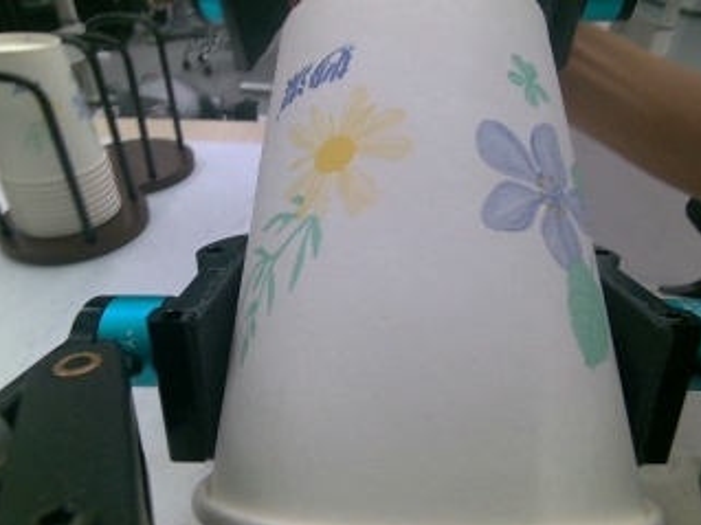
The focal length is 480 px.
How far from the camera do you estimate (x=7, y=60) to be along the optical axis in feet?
0.927

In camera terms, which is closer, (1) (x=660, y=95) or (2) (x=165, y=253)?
(1) (x=660, y=95)

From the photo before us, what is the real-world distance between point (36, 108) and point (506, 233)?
0.332 m

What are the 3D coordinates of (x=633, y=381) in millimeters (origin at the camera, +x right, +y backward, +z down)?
(47, -77, 20)

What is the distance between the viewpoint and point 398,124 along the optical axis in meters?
0.068

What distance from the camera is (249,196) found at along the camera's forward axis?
427 mm

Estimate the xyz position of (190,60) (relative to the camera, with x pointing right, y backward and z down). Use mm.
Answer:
(-1045, -3121, -1320)

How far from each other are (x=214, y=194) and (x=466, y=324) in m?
0.399

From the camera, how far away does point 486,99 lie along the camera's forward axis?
0.230 feet

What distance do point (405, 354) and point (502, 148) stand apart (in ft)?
0.109

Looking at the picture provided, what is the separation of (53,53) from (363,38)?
310 mm

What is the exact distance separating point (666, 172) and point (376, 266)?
1.033 ft

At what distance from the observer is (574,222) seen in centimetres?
7.0

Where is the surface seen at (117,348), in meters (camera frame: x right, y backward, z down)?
(-0.035, -0.071, 0.013)

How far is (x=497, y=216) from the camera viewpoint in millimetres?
65

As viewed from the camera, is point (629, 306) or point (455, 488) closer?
point (455, 488)

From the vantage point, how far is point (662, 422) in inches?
2.94

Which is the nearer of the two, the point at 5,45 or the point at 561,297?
the point at 561,297

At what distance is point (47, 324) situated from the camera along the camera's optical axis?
11.41 inches

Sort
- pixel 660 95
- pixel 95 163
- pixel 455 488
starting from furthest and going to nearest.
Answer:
pixel 95 163 → pixel 660 95 → pixel 455 488

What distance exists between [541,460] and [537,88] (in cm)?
5.6

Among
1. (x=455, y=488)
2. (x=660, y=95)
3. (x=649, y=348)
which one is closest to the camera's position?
(x=455, y=488)

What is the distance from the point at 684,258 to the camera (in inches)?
59.36
